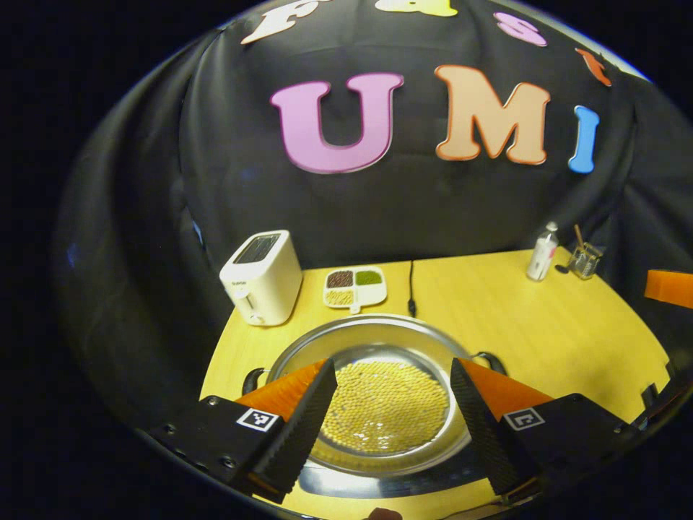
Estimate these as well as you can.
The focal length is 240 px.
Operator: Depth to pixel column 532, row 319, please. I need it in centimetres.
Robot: 38.1 centimetres
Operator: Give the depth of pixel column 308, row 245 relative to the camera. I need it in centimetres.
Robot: 67.1 centimetres
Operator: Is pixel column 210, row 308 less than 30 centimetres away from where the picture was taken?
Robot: nope
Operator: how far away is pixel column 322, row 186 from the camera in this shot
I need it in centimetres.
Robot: 56.5 centimetres
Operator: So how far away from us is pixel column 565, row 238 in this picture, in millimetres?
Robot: 539 millimetres
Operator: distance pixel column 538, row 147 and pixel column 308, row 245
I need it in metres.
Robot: 0.735 metres
